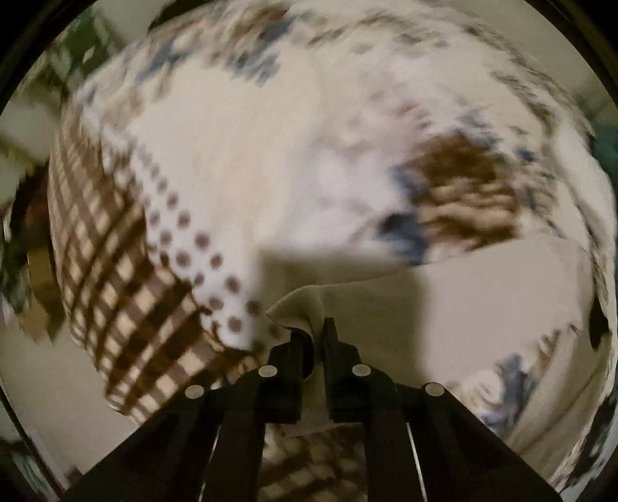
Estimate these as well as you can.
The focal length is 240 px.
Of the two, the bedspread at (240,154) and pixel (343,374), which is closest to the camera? pixel (343,374)
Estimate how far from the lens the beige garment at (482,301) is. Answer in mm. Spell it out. one hundred thirty-nine millimetres
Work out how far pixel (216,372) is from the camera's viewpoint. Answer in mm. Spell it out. one hundred twenty-seven millimetres
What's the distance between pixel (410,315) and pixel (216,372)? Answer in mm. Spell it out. one hundred twenty-six millimetres
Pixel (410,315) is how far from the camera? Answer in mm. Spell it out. one hundred thirty-six millimetres
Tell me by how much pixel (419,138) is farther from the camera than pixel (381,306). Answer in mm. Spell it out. thirty-three millimetres
